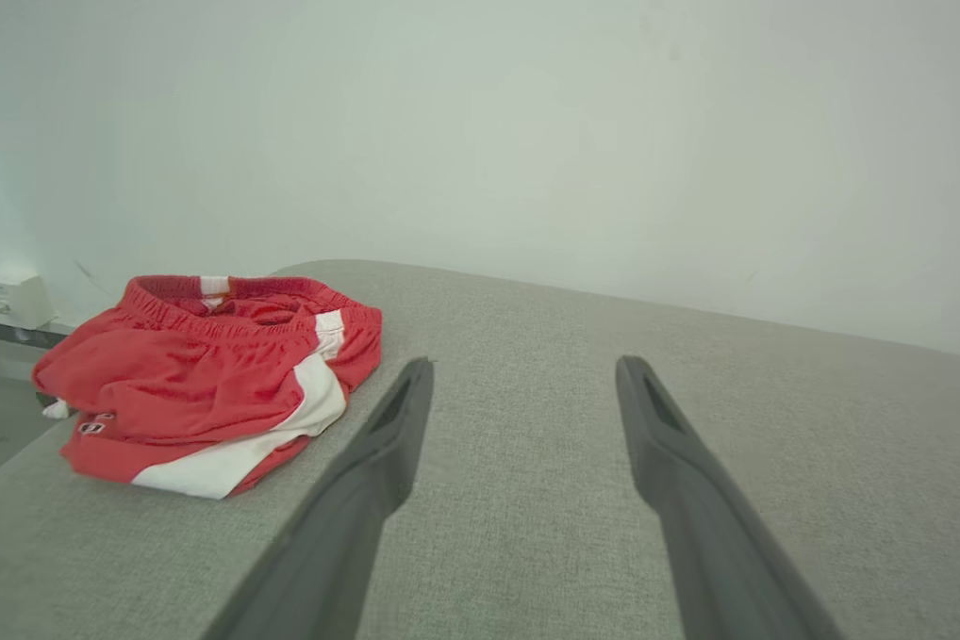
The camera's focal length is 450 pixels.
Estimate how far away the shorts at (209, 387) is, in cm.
25.9
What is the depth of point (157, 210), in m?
0.656
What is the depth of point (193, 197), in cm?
64.1
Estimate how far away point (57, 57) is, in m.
0.561
